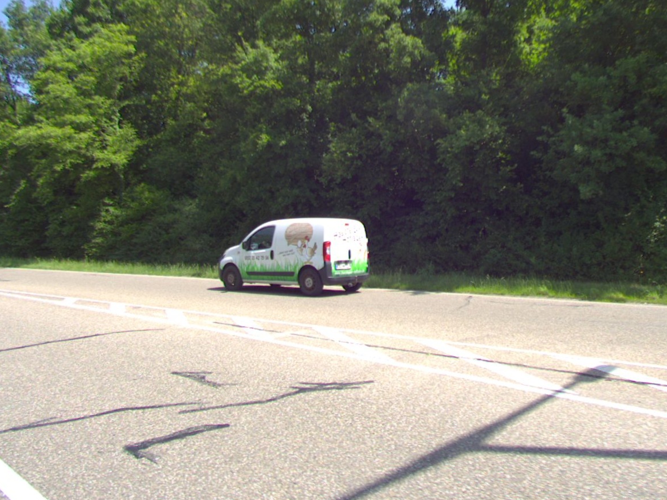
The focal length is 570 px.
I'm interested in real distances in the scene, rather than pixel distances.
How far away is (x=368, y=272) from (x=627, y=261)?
7854mm

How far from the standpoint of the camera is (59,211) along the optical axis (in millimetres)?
32666

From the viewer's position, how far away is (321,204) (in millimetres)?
22684

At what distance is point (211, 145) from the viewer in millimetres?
30883

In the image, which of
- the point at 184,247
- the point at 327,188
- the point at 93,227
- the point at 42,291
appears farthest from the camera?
the point at 93,227

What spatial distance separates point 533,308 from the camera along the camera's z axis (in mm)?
10151

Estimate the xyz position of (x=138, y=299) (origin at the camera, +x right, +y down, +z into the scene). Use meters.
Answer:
(-4.20, 1.03, 12.81)

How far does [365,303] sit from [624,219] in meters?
9.16

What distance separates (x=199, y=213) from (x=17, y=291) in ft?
37.7

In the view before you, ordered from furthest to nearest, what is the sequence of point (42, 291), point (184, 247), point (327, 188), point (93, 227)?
1. point (93, 227)
2. point (184, 247)
3. point (327, 188)
4. point (42, 291)

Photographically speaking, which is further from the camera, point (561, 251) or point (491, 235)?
point (491, 235)

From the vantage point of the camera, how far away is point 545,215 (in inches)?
663

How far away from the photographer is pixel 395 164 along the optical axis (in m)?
19.6

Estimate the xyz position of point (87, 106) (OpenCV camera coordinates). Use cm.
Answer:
(-1226, -705, 2927)

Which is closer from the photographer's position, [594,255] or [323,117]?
[594,255]

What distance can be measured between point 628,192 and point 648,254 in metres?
1.78

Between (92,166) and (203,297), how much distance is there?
2007 cm

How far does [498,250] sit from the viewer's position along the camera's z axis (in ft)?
54.6

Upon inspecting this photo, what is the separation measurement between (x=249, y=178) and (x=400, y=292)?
36.2ft

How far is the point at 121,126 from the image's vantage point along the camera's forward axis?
117 feet

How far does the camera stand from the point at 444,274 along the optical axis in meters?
17.6

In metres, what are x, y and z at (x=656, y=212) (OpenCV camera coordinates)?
(8.37, -0.92, 14.22)

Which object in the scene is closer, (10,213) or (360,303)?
(360,303)
